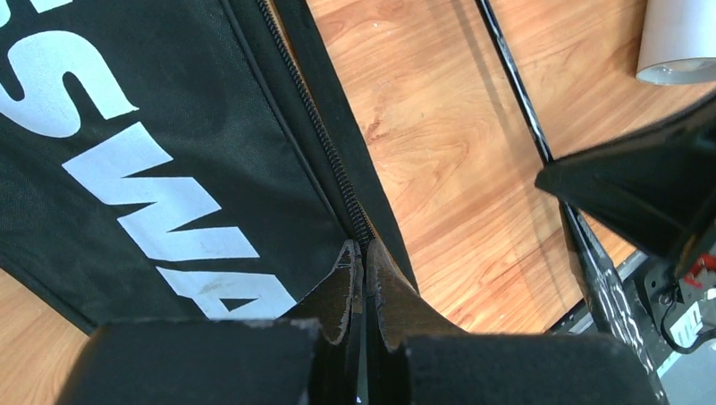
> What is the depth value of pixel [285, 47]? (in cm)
17.6 cm
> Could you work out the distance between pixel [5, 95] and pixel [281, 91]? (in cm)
10.5 cm
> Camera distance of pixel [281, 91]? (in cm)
17.7 cm
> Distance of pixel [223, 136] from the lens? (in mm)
174 mm
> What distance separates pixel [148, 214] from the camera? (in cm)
17.4 cm
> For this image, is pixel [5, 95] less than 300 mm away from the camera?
Yes
